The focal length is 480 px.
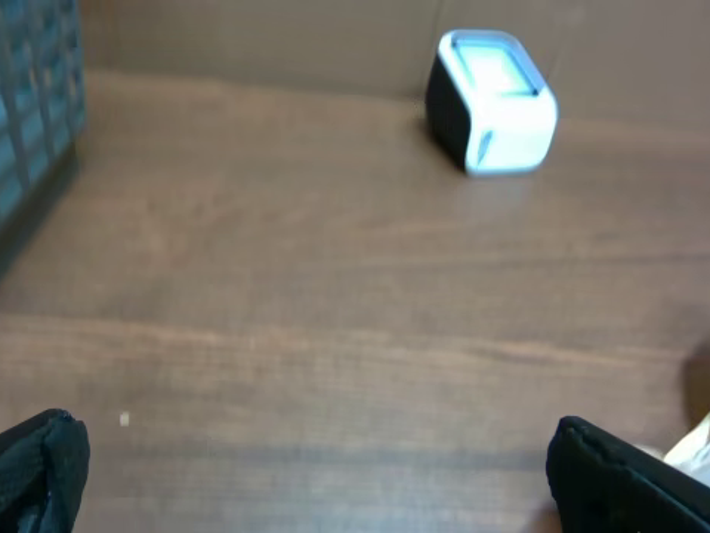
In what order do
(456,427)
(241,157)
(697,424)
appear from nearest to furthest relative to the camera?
(456,427)
(697,424)
(241,157)

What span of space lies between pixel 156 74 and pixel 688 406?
0.570 m

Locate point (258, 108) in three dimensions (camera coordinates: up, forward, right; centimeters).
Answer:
(16.7, 50.2, -10.3)

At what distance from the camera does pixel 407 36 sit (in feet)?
1.767

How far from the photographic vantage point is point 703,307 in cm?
35.7

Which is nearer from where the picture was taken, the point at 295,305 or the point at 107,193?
the point at 295,305

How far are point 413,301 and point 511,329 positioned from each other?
0.062m

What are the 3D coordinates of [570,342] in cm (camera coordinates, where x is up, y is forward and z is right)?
(-4.7, 30.9, 13.2)

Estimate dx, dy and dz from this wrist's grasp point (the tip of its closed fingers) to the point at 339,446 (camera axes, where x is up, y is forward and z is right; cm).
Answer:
(-5.2, 13.4, 0.1)

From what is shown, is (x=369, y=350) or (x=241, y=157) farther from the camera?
(x=241, y=157)

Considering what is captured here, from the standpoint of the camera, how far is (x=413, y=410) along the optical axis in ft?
0.823

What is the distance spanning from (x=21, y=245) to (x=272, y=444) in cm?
21.5

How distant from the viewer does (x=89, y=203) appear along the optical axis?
0.337 metres

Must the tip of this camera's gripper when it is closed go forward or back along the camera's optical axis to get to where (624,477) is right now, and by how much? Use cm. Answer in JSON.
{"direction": "back", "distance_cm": 1.8}

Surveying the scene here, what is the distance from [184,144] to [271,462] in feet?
1.016

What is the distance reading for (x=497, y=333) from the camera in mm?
304

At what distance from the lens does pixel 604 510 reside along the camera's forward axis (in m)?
0.083

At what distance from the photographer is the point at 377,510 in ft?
0.687

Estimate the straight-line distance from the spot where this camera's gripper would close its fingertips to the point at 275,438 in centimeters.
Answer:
14.2

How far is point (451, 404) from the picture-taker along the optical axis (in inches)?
10.14

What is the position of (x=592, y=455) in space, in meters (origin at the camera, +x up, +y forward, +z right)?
(-0.032, 0.085, 0.040)

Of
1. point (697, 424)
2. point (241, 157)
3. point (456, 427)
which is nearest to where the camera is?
point (456, 427)

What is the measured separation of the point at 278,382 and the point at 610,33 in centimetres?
54.8

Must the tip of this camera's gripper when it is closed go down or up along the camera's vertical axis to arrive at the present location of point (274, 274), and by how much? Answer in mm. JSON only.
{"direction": "up", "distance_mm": 29}

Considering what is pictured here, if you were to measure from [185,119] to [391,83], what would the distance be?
0.246 m

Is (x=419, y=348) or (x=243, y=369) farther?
(x=419, y=348)

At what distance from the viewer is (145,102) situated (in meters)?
0.477
